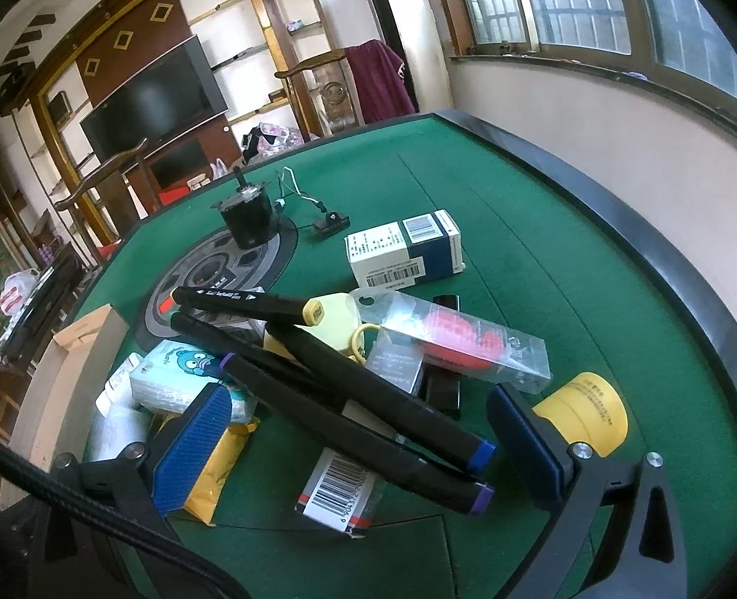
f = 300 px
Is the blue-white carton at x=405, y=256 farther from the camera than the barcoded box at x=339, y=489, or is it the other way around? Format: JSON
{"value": "blue-white carton"}

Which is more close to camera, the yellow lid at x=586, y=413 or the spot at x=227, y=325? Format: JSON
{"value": "yellow lid at x=586, y=413"}

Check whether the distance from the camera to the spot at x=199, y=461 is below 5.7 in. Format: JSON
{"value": true}

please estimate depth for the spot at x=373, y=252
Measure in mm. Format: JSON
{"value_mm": 189}

